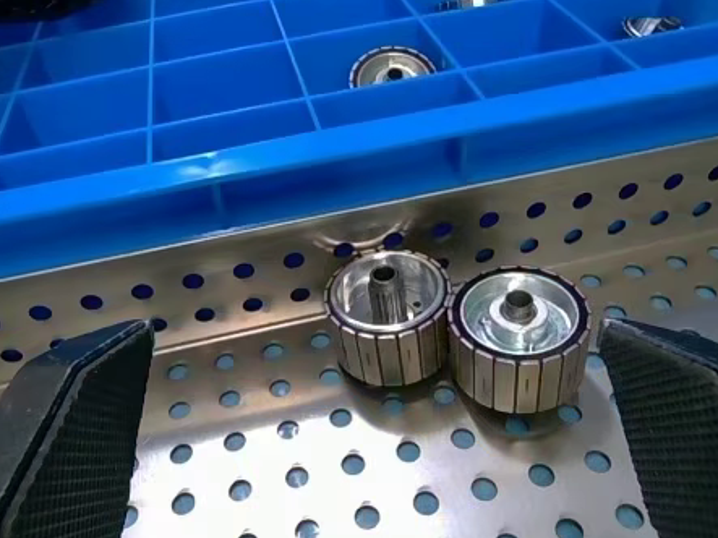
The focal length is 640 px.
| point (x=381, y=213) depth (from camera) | 18.5 cm |
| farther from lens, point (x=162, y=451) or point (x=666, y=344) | point (x=162, y=451) |
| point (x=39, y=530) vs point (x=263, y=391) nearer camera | point (x=39, y=530) |
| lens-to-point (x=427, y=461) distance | 16.8 cm |
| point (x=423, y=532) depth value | 15.4 cm |
